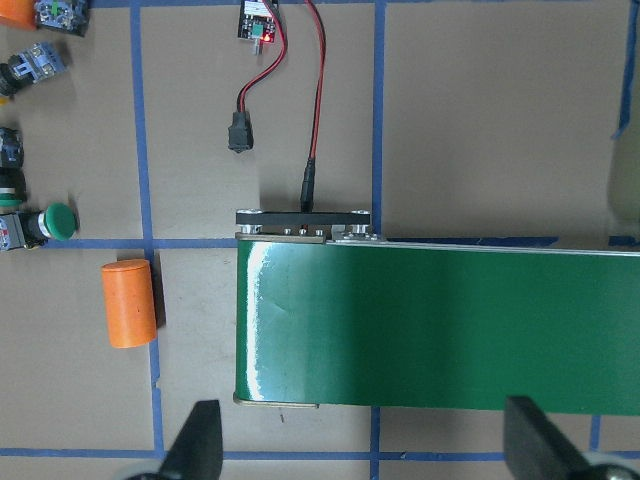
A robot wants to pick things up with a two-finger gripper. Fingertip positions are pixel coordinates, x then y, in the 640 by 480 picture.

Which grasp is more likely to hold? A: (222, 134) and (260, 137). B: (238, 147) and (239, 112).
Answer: A

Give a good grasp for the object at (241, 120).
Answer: [[219, 130], [263, 132]]

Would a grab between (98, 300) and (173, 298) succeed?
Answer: Yes

